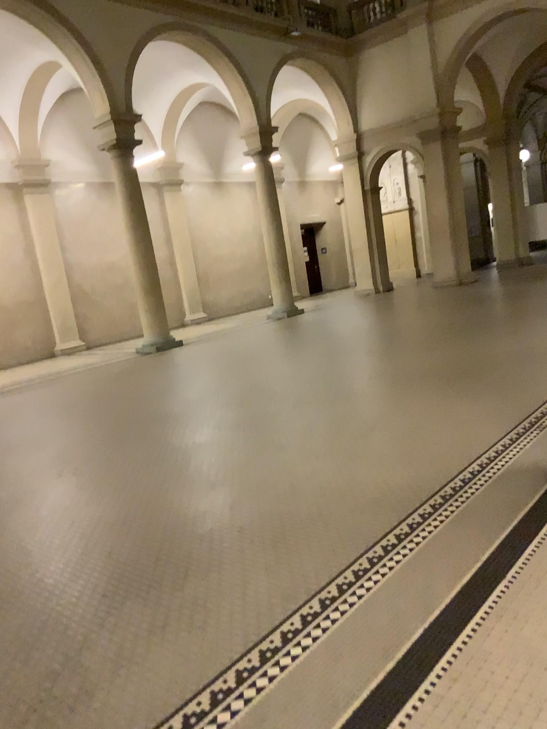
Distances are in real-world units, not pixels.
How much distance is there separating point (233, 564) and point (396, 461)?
1507 millimetres

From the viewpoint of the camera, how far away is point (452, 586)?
2473 millimetres

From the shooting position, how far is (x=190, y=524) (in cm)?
355

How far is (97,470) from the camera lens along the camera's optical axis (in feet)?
16.0

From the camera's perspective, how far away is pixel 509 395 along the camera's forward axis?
16.1 ft

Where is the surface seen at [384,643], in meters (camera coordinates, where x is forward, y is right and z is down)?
(2.18, 0.40, 1.03)

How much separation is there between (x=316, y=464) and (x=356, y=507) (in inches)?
32.7

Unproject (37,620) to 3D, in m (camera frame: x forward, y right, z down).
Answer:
(2.75, -1.07, 1.20)

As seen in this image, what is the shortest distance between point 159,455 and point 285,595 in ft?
8.45

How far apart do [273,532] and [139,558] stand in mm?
724

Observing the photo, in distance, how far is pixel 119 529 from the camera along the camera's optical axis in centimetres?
364

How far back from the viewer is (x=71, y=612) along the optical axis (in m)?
2.78

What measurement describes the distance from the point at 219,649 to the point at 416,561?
97 centimetres

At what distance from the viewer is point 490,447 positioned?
392 centimetres

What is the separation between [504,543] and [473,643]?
2.34 ft

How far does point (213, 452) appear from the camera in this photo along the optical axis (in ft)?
15.9

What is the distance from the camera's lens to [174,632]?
2.48 m

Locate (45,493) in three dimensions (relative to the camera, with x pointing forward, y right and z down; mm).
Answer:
(4535, -1695, 1019)
